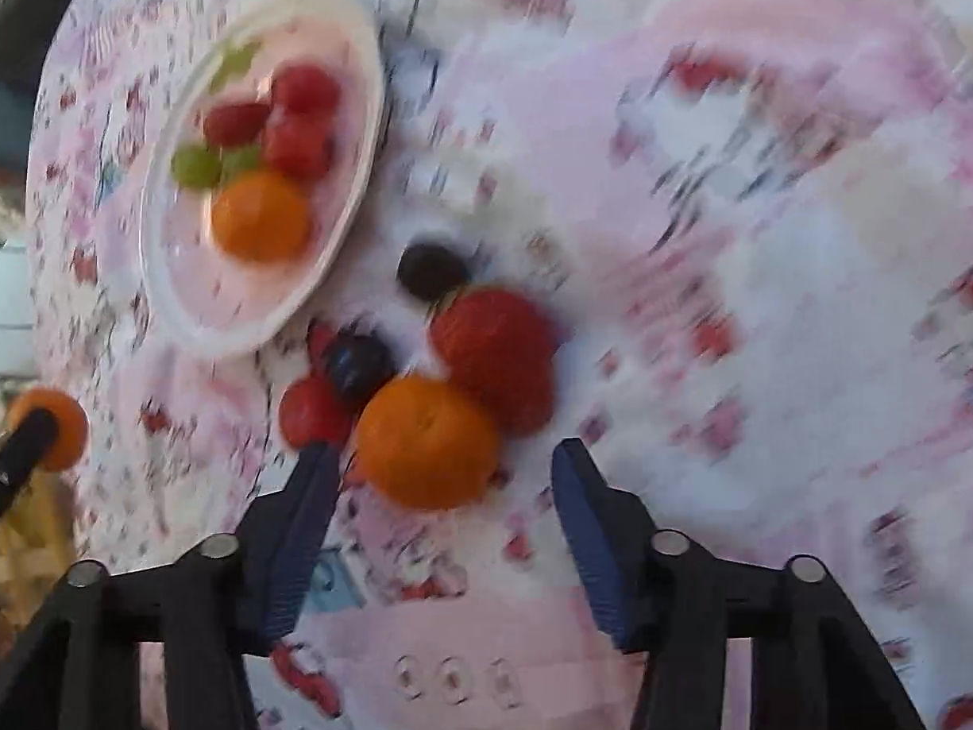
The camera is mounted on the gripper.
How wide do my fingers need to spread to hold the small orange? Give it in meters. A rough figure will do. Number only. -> 0.04
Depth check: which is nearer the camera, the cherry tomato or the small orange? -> small orange
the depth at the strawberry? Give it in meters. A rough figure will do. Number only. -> 0.13
